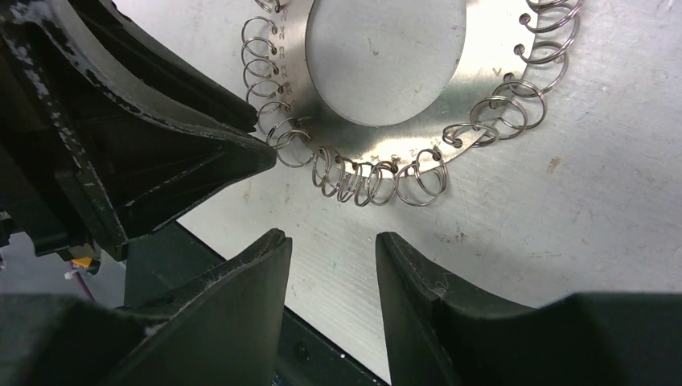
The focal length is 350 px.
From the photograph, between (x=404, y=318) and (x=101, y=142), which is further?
(x=101, y=142)

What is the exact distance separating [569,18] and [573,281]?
0.11m

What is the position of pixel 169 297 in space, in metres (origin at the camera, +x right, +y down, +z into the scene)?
(-0.037, 0.023, 0.076)

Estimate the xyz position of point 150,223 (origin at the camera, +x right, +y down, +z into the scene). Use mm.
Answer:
(-80, 13, 148)

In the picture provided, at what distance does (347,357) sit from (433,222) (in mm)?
111

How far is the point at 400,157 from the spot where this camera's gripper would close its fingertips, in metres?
0.06

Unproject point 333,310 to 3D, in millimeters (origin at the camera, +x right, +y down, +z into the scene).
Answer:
(-3, 75, 222)

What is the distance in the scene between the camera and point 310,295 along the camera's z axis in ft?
0.76

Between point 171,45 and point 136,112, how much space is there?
0.604 ft

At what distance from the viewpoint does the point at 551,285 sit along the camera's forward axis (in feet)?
0.50

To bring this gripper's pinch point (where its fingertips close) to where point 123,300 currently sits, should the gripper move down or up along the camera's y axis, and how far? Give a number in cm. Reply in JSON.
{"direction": "down", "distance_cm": 9.7}

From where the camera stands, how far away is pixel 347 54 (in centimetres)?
18.5

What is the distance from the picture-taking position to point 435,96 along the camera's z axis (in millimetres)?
165

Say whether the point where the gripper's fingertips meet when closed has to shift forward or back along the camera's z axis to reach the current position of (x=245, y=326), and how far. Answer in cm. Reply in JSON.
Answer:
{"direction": "back", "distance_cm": 6.8}

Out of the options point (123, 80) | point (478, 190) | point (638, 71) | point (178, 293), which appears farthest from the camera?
point (478, 190)

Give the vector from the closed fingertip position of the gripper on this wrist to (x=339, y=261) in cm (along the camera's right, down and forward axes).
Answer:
(0.4, 2.4, 6.3)

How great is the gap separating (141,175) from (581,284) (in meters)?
0.19

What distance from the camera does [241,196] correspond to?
247 millimetres

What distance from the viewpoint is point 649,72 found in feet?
0.41

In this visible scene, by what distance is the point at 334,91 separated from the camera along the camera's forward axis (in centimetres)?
19.3

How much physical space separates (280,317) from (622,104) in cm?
15.2

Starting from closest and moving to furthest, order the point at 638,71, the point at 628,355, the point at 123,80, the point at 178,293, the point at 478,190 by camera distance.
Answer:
the point at 628,355
the point at 178,293
the point at 123,80
the point at 638,71
the point at 478,190

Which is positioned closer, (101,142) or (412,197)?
(101,142)

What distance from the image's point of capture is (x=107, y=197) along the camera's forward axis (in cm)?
12.0

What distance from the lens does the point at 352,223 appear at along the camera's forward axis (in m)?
0.20

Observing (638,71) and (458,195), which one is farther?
(458,195)

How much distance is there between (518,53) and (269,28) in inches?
5.46
